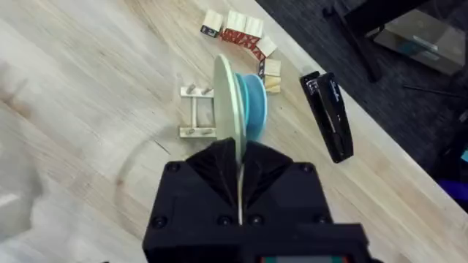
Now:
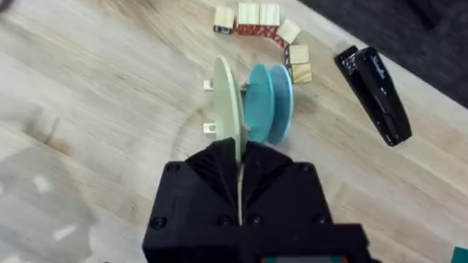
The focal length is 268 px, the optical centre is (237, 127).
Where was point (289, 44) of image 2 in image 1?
[265, 57]
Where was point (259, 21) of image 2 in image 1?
[244, 30]
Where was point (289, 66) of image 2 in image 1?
[262, 76]
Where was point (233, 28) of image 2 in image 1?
[219, 32]
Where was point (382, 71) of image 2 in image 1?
[337, 95]
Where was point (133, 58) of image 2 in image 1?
[119, 38]
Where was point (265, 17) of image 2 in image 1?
[250, 28]
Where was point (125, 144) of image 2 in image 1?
[93, 118]
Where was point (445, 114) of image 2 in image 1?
[380, 143]
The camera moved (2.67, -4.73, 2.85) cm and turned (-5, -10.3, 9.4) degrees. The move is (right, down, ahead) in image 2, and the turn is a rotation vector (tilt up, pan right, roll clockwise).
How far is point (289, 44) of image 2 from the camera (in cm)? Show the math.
Match in image 1: (265, 57)
Lens distortion: small
Without the rotation = (265, 57) rotated by (5, 10.3, -9.4) degrees = (302, 21)
Parallax in y = 21 - 44 = -23 px
Pixels from centre = 21 - 127 = -106 px
Depth = (focal length * move down - pixels from centre * move ahead) / parallax = (268 * (-4.73) - (-106) * 2.85) / (-23) = (-1267.64 - (-302.1)) / (-23) = -965.54 / (-23) = 42.0 cm
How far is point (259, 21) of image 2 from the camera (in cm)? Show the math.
Match in image 1: (244, 30)
Lens distortion: small
Without the rotation = (244, 30) rotated by (5, 10.3, -9.4) degrees = (275, -3)
Parallax in y = -3 - 21 = -24 px
Pixels from centre = -3 - 127 = -130 px
Depth = (focal length * move down - pixels from centre * move ahead) / parallax = (268 * (-4.73) - (-130) * 2.85) / (-24) = (-1267.64 - (-370.5)) / (-24) = -897.14 / (-24) = 37.4 cm
